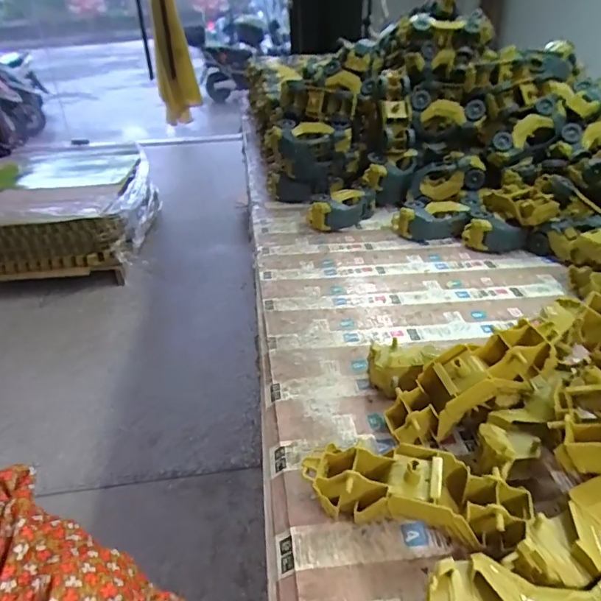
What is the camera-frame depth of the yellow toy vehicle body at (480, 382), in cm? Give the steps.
Edges: (390, 433), (541, 331)
Actual size across the view ≈ 17.5 cm
Size in pixels = sqrt((541 - 390)^2 + (433 - 331)^2) = 182 px
Focal length ≈ 480 px
Depth = focal length * actual size / size in pixels = 480 * 17.5 / 182 = 46.2 cm
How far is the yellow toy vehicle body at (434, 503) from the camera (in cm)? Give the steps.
Edges: (301, 463), (531, 517)
Actual size across the view ≈ 19.3 cm
Size in pixels = sqrt((531 - 301)^2 + (517 - 463)^2) = 236 px
Depth = focal length * actual size / size in pixels = 480 * 19.3 / 236 = 39.3 cm
